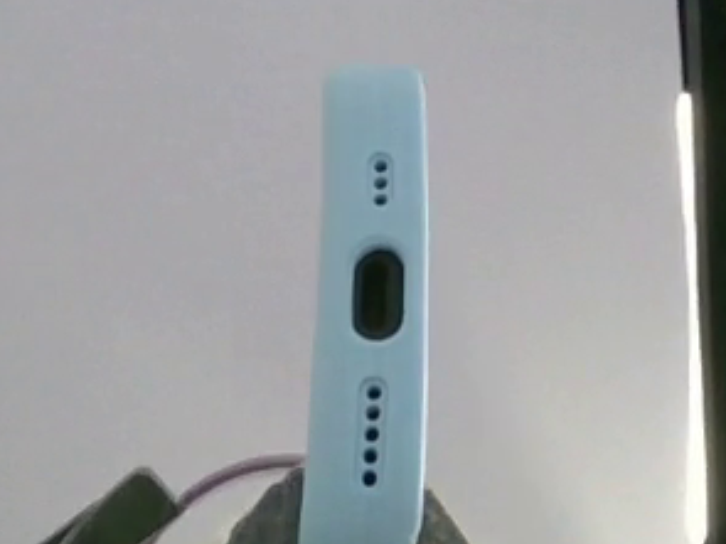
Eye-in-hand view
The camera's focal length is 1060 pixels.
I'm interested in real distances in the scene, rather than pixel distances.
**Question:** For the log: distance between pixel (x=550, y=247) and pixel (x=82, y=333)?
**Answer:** approximately 376 millimetres

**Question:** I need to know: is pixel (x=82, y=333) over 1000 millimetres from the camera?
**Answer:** no

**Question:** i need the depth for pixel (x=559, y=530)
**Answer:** approximately 918 millimetres

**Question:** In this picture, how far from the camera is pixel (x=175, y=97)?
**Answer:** approximately 758 millimetres

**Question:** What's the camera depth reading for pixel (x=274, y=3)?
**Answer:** approximately 773 millimetres

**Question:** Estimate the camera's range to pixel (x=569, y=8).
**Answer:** approximately 849 millimetres

